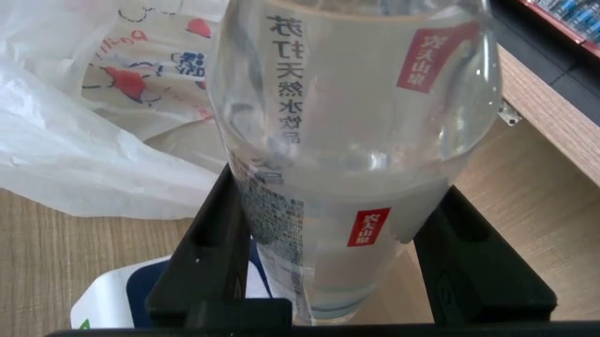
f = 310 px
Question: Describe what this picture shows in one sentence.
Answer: A black gripper holds a clear plastic bottle with Chinese text on it above a wood-grain surface, with a white plastic bag behind it.

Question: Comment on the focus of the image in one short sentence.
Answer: The image is slightly soft, but the main objects are still easy to make out.

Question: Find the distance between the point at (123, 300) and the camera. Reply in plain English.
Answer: The point at (123, 300) lies at roughly 17.5 cm from the camera.

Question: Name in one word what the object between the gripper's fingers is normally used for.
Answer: Drinking

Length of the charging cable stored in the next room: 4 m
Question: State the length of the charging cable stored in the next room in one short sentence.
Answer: The charging cable is 4 m long.

